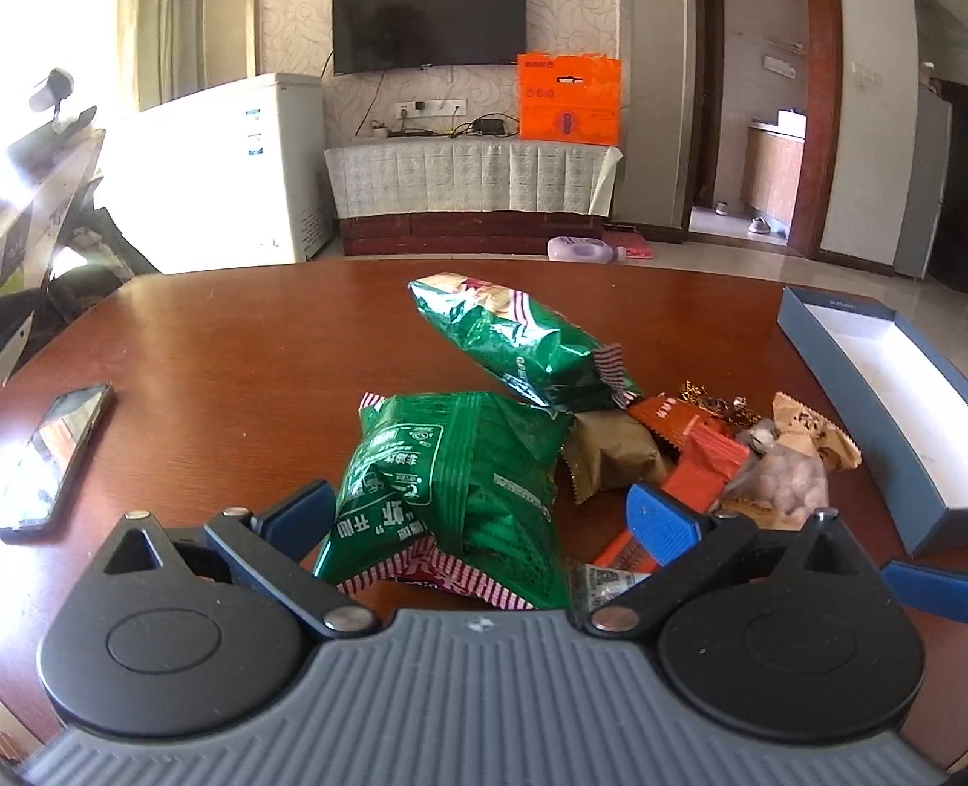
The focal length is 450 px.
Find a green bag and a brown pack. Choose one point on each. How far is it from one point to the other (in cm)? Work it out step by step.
Green bag: pixel (448, 478), depth ≈ 14.9 cm
Brown pack: pixel (611, 454), depth ≈ 21.5 cm
Difference in the image plane ≈ 7.6 cm
Depth difference = 21.5 − 14.9 = 6.6 cm
Straight-line distance = √(difference in the image plane² + depth difference²) = √(7.6² + 6.6²) = 10.1 cm
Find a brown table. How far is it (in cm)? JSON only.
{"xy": [230, 357], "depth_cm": 34.4}
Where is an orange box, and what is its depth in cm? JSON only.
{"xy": [569, 100], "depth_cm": 152.7}
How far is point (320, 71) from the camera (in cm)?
181.7
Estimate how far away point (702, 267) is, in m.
1.894
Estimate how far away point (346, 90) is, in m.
1.879
